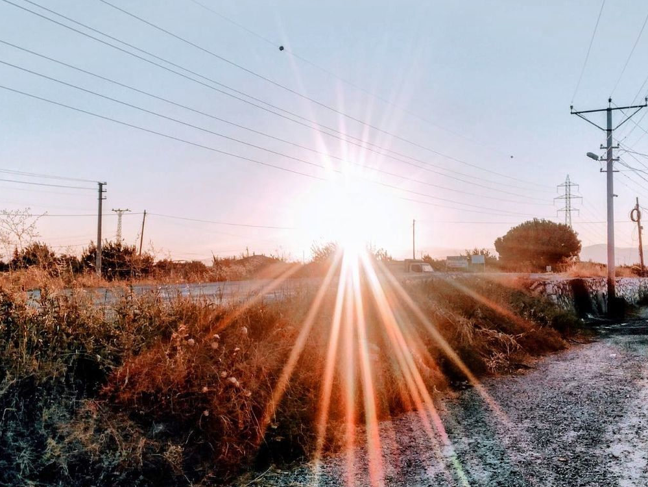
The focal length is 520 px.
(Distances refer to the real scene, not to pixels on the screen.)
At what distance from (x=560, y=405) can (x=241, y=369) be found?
13.6ft

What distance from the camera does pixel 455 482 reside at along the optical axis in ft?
14.0

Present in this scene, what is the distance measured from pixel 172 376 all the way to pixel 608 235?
22615 millimetres

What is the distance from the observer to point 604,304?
20553 millimetres

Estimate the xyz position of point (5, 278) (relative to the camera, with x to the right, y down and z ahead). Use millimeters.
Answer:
(-3306, 363, 5285)

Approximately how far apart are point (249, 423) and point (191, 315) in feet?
5.42

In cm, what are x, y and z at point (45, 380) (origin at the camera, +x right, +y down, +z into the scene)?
(-231, 114, 426)

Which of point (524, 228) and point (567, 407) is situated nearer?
point (567, 407)

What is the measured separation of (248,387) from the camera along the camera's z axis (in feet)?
16.4

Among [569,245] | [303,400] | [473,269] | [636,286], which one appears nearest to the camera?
[303,400]

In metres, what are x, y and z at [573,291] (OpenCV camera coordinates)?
(8.61, 1.65, 18.16)

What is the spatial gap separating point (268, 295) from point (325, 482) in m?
3.98

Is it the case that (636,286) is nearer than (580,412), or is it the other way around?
(580,412)

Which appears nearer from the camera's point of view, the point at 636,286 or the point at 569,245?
the point at 636,286

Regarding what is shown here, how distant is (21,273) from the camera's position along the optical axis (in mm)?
5374

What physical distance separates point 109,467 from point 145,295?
2471 mm

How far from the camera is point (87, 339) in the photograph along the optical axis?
491cm

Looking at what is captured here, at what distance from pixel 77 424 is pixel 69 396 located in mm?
433

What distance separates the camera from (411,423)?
5878 millimetres

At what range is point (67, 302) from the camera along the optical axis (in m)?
5.20

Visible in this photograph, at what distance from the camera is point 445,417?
6.11 metres

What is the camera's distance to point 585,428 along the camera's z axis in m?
5.70

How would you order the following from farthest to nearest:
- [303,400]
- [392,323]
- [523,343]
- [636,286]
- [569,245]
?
[569,245] → [636,286] → [523,343] → [392,323] → [303,400]
